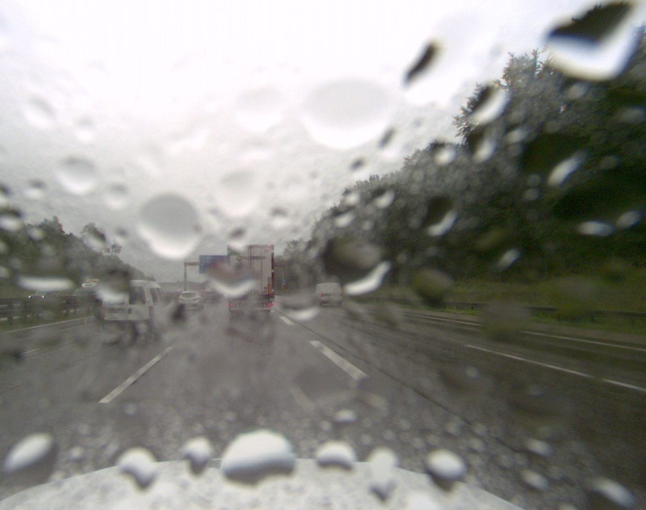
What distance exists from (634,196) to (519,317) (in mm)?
11401

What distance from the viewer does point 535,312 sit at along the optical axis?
83.6 feet

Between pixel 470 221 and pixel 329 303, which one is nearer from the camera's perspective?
pixel 329 303

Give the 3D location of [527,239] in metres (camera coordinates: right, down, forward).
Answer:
(18.87, -1.24, 48.39)

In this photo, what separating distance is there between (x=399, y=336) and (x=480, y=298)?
1971 cm

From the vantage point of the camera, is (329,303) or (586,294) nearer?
(586,294)

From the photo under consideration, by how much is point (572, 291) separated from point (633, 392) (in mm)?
19366

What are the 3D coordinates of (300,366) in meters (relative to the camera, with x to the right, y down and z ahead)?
(-0.49, 2.11, 8.66)

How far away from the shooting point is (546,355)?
1107 cm

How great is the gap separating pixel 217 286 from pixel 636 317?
1799 cm

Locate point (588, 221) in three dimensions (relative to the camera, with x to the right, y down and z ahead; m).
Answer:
(14.97, -1.78, 30.17)

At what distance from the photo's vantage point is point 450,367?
9.19 m

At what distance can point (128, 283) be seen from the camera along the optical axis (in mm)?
13706

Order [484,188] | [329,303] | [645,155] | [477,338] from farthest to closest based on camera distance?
1. [484,188]
2. [329,303]
3. [645,155]
4. [477,338]

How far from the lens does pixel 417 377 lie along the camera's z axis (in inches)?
312

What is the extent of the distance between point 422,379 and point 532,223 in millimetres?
38118

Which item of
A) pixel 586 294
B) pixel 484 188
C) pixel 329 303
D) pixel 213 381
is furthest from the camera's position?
pixel 484 188

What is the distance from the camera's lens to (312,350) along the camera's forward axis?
11.2 meters

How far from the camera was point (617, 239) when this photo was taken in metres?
30.4

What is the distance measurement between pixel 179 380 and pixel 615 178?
30482 millimetres

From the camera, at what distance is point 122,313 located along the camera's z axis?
13.5 metres

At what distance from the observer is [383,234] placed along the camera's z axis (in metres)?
58.9
